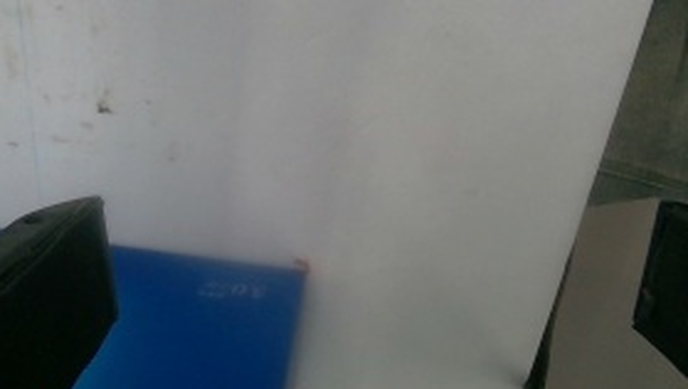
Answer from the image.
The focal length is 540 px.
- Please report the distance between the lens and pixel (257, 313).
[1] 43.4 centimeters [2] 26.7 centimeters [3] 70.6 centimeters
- 2
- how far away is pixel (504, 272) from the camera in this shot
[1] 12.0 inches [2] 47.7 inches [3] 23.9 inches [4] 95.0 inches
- 1
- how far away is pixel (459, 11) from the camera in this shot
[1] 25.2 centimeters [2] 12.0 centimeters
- 1
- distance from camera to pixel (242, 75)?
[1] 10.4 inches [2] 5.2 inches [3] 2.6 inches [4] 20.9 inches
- 1
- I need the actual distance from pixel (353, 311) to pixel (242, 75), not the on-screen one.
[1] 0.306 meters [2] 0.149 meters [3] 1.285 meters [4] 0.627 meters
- 2
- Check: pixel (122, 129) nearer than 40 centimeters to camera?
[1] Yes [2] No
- 1
